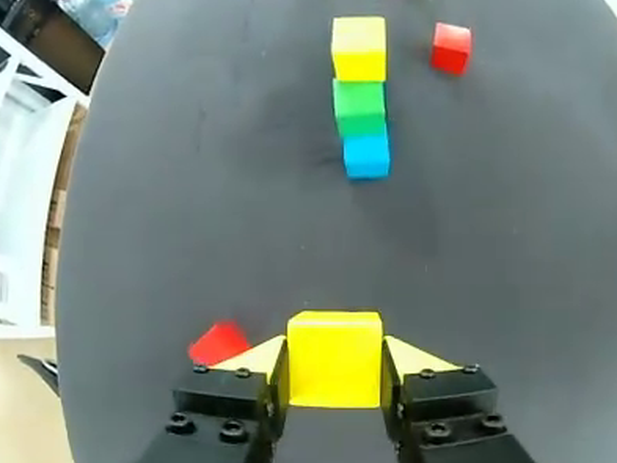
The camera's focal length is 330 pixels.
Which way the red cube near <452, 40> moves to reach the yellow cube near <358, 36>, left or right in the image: left.
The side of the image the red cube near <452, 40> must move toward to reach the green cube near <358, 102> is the left.
